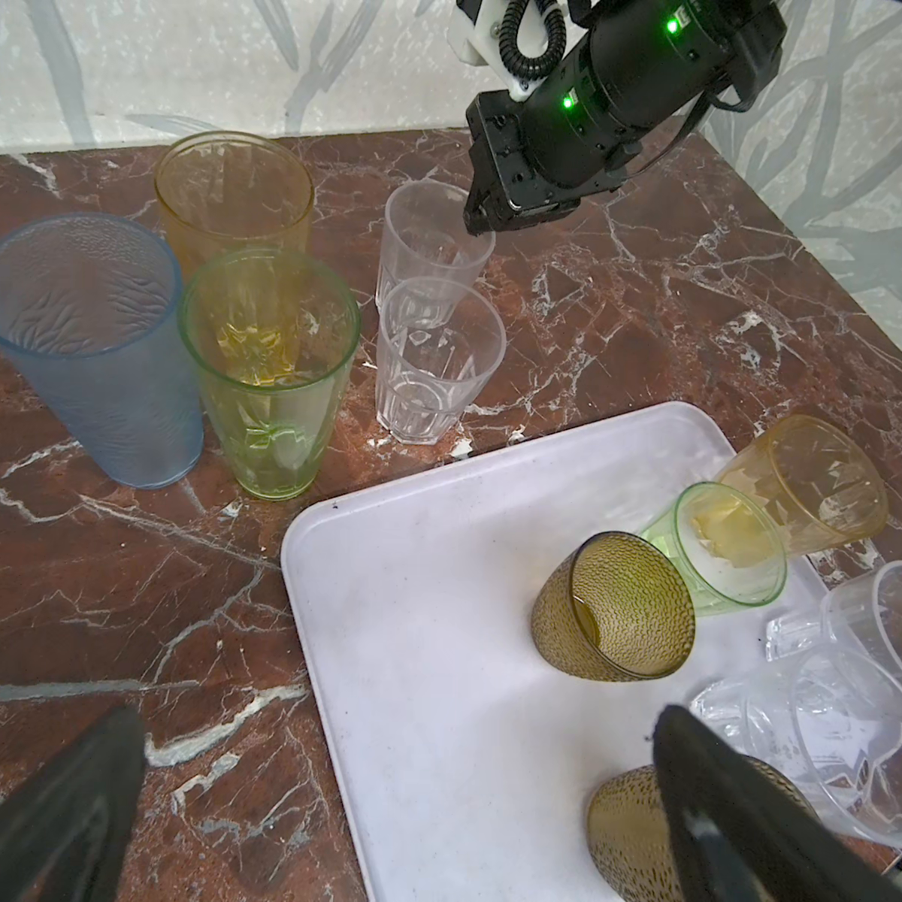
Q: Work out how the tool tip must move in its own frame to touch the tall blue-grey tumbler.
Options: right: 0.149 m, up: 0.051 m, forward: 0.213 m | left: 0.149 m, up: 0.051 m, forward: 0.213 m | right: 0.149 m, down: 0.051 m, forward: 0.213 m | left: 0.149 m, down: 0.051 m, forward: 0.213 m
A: left: 0.149 m, up: 0.051 m, forward: 0.213 m
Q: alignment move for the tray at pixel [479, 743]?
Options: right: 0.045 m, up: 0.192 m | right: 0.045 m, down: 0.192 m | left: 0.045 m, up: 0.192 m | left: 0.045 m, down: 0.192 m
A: right: 0.045 m, down: 0.192 m
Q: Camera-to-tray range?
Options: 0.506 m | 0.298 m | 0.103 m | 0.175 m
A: 0.298 m
